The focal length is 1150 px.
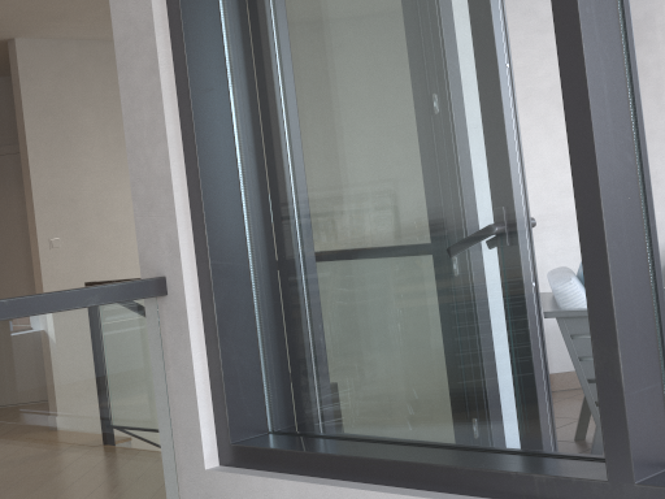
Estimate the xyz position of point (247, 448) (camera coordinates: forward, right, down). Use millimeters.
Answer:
(2926, -210, 497)

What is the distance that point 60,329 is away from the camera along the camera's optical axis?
287 centimetres

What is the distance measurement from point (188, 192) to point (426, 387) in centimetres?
84

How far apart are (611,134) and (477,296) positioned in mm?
537

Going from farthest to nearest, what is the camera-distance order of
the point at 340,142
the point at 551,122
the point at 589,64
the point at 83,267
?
the point at 83,267
the point at 340,142
the point at 551,122
the point at 589,64

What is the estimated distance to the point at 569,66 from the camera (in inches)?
81.0

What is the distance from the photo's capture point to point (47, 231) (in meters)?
8.12

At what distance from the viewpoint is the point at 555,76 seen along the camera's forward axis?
2237 mm

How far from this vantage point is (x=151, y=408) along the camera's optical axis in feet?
9.92

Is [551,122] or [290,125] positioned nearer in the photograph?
[551,122]

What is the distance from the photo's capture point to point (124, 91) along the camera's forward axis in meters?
3.11

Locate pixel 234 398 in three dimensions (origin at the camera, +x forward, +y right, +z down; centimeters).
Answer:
(300, -25, 38)

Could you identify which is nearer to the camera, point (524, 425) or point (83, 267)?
point (524, 425)

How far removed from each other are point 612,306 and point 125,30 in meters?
1.62

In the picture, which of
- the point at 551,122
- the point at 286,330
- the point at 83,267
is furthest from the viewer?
the point at 83,267

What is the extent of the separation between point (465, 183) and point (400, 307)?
356mm

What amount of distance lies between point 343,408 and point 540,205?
31.8 inches

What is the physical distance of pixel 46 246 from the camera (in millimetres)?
8102

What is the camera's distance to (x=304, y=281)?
2.89 m

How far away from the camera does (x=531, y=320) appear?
7.71 feet

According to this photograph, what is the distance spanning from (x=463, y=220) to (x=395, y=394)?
18.6 inches

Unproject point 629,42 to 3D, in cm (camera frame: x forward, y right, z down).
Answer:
(210, 55, -39)

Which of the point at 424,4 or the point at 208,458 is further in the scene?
the point at 208,458
